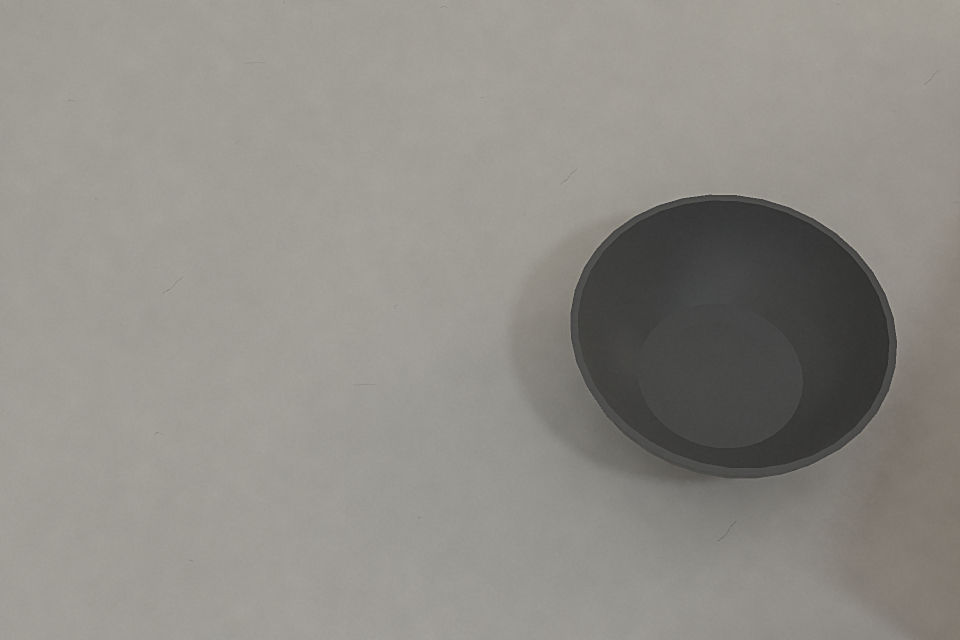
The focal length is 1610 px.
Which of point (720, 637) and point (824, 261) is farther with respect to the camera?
point (824, 261)

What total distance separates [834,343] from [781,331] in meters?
0.025

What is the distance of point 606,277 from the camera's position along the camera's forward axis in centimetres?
66.2

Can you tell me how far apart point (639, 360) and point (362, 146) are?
16.6 centimetres

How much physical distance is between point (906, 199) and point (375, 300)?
24.2 centimetres

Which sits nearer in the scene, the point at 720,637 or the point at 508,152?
the point at 720,637

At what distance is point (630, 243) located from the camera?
0.666 m

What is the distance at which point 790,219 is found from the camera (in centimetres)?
66.5

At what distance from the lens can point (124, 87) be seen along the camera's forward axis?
0.751 meters

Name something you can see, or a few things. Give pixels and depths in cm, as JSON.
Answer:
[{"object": "bowl", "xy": [733, 336], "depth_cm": 67.9}]

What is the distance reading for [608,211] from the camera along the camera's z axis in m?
0.716

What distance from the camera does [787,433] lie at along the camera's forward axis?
651mm

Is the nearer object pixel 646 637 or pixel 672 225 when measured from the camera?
pixel 646 637

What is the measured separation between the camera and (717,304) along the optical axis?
2.251 feet

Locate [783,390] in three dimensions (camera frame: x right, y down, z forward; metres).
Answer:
(0.126, 0.029, 0.665)

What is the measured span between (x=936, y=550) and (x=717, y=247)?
0.501 feet

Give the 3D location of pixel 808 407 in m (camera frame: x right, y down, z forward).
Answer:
(0.134, 0.036, 0.657)

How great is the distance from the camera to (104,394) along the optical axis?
0.667 meters
